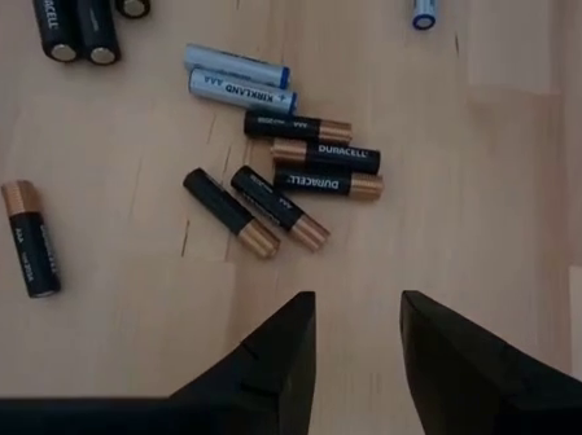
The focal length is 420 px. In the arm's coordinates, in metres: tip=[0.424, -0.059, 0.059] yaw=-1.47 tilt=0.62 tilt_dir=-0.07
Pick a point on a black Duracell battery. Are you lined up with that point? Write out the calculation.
Black Duracell battery: at (58, 27)
Where the gripper would land if it went straight down: (326, 323)
Error right in the image ≈ -0.106 m
Error up in the image ≈ 0.109 m
Image right, in the arm's axes = (cos(yaw), sin(yaw)) = (cos(-1.47), sin(-1.47)) = (0.101, -0.995)
Image up, in the arm's axes = (-sin(yaw), cos(yaw)) = (0.995, 0.101)
Move = error right · image right + error up · image up = -0.106 · (0.101, -0.995) + 0.109 · (0.995, 0.101) = (0.098, 0.116) m
Target = tip + move = (0.424, -0.059) + (0.098, 0.116) = (0.522, 0.057) m
Distance to move = √(0.098² + 0.116²) = 0.152 m
Lined up (within 0.02 m)? 0.152 ≥ 0.02, so no
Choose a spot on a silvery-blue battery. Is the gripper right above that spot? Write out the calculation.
Silvery-blue battery: at (245, 69)
Where the gripper would land if it went straight down: (326, 323)
Error right in the image ≈ -0.034 m
Error up in the image ≈ 0.099 m
Image right, in the arm's axes = (cos(yaw), sin(yaw)) = (cos(-1.47), sin(-1.47)) = (0.101, -0.995)
Image up, in the arm's axes = (-sin(yaw), cos(yaw)) = (0.995, 0.101)
Move = error right · image right + error up · image up = -0.034 · (0.101, -0.995) + 0.099 · (0.995, 0.101) = (0.095, 0.044) m
Target = tip + move = (0.424, -0.059) + (0.095, 0.044) = (0.519, -0.015) m
Distance to move = √(0.095² + 0.044²) = 0.105 m
Lined up (within 0.02 m)? 0.105 ≥ 0.02, so no
